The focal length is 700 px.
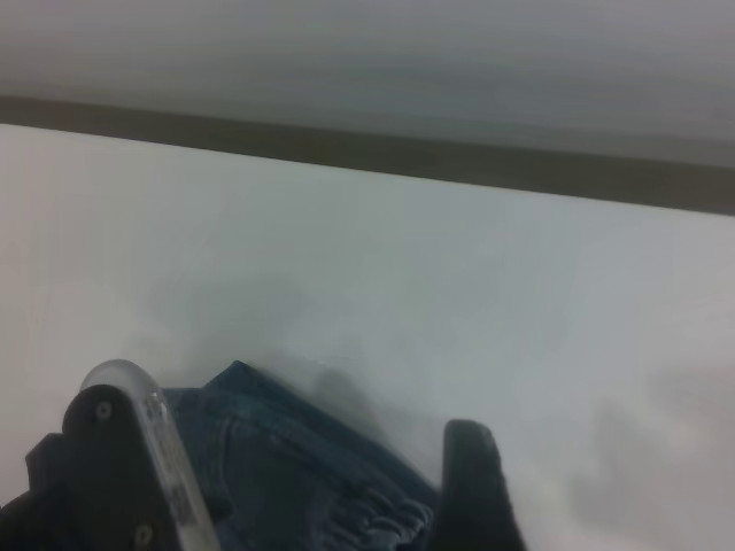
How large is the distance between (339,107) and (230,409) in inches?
10.67

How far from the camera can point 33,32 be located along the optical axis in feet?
1.931

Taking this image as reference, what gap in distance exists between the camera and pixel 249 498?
1.418ft

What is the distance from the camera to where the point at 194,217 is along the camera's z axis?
0.542 meters

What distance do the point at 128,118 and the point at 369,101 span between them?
0.244 m

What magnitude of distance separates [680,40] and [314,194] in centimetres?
25.9

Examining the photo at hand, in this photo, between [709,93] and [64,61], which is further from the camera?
[64,61]

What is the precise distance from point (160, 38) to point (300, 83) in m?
0.114

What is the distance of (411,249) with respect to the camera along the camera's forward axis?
488mm

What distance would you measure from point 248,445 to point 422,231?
0.610ft

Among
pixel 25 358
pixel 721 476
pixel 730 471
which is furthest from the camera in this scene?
pixel 25 358

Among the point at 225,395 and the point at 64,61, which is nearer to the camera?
the point at 225,395

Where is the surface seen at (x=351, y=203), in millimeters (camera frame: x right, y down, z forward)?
(-8, -58, 509)

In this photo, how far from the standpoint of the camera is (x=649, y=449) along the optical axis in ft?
1.370

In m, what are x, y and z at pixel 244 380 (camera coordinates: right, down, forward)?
(-0.079, 0.065, 0.464)

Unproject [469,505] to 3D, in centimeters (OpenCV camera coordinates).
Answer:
(1.5, 3.0, 9.6)

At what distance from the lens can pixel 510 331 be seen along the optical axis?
0.456m

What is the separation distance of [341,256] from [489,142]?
0.521ft

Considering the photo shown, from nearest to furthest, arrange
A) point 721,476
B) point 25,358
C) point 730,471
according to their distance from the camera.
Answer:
point 730,471 < point 721,476 < point 25,358

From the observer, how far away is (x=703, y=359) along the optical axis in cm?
42.1

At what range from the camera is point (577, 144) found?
20.93 inches

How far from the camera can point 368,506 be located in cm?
41.5

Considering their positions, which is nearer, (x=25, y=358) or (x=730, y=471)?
(x=730, y=471)
